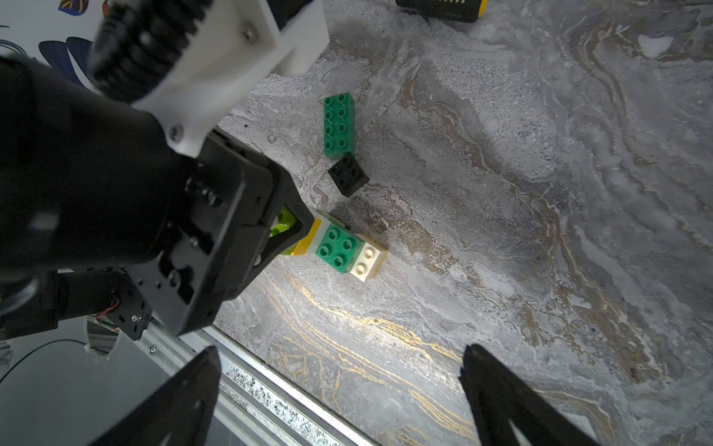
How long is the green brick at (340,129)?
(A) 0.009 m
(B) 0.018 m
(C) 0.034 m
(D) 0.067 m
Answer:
D
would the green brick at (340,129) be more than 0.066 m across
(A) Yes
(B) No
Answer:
B
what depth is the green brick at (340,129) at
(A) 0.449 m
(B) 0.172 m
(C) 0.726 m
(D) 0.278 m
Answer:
D
